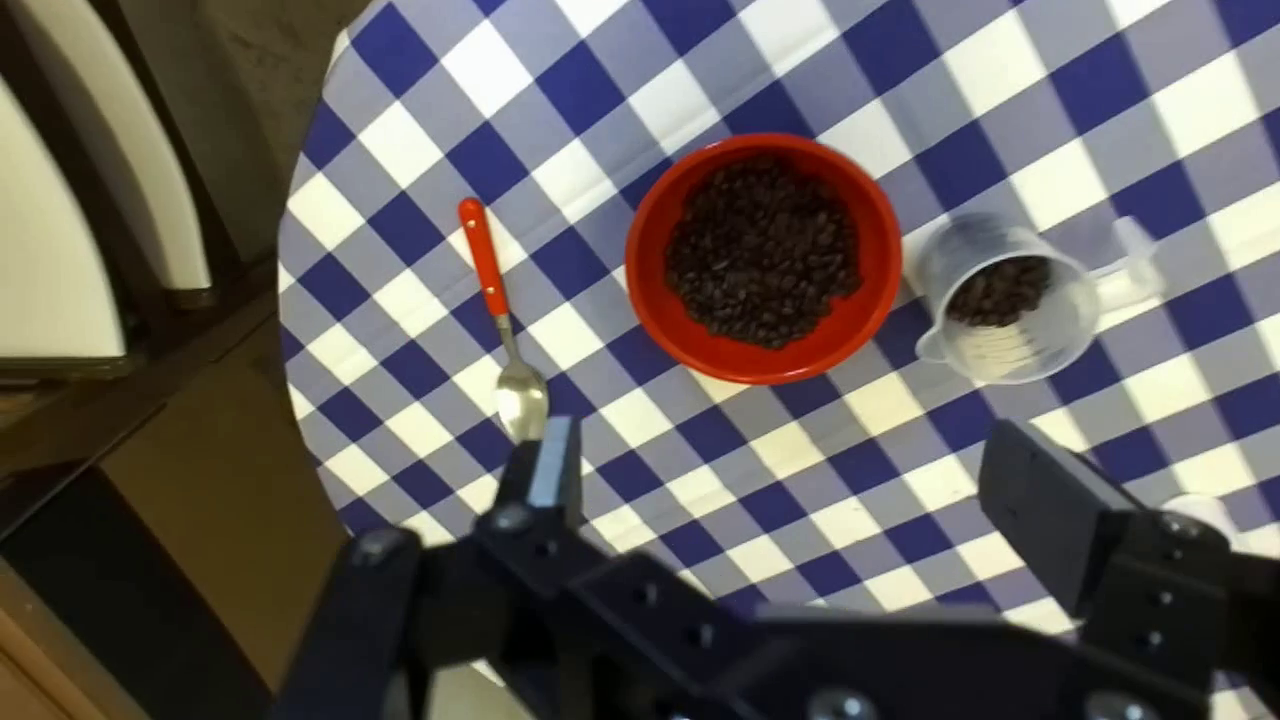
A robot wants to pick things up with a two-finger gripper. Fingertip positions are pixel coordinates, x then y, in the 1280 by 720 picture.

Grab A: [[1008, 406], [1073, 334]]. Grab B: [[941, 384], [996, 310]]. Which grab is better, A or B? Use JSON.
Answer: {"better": "B", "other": "finger_hits_object"}

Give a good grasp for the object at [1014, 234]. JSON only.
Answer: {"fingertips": [[916, 285], [1089, 251]]}

